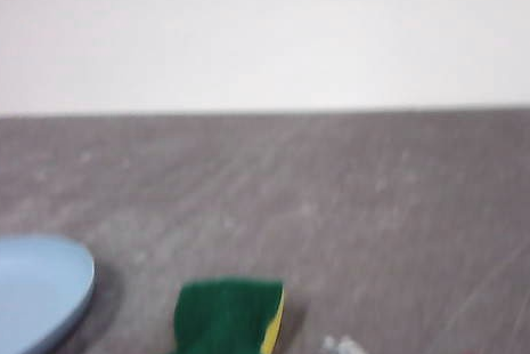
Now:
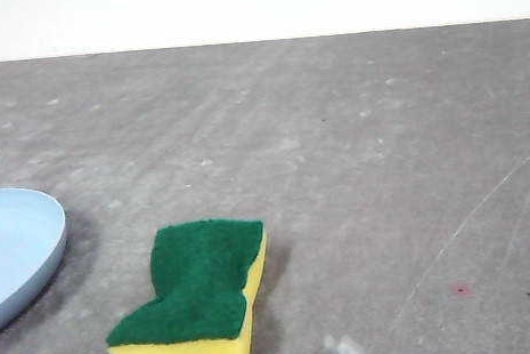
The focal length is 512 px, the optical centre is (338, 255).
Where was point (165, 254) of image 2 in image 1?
[188, 308]
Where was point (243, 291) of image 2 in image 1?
[261, 347]
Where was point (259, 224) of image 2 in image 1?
[278, 284]
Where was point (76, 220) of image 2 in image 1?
[102, 271]
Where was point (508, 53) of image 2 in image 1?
[517, 137]
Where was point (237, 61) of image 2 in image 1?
[262, 129]
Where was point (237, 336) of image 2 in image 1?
out of view
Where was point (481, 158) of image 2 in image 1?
[491, 233]
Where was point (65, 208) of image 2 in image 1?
[94, 258]
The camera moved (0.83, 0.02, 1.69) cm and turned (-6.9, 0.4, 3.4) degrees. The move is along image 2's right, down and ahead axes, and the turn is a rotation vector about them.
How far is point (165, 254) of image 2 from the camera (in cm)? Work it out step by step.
In image 1: (188, 308)
Lens distortion: small
Without the rotation = (188, 308) rotated by (6.9, -0.4, -3.4) degrees = (187, 255)
Disparity in x = 187 − 165 = 22 px
Pixels from centre = 187 − 338 = -151 px
Depth = (focal length × move right − pixels from centre × move ahead) / disparity = (512 × 0.83 − (-151) × 1.69) / 22 = (424.96 − (-255.19)) / 22 = 680.15 / 22 = 30.9 cm
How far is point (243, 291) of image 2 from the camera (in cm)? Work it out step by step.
In image 1: (261, 347)
Lens distortion: small
Without the rotation = (261, 347) rotated by (6.9, -0.4, -3.4) degrees = (262, 289)
Disparity in x = 262 − 243 = 19 px
Pixels from centre = 262 − 338 = -76 px
Depth = (focal length × move right − pixels from centre × move ahead) / disparity = (512 × 0.83 − (-76) × 1.69) / 19 = (424.96 − (-128.44)) / 19 = 553.4 / 19 = 29.1 cm
